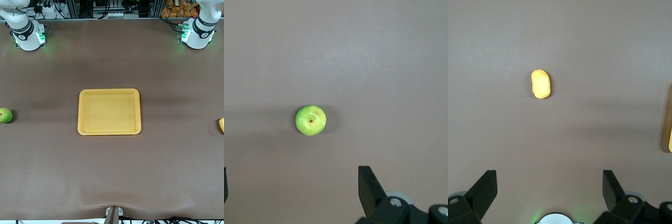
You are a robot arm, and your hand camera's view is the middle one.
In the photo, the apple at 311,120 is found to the right of the gripper.
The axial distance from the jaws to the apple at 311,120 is 411 millimeters.
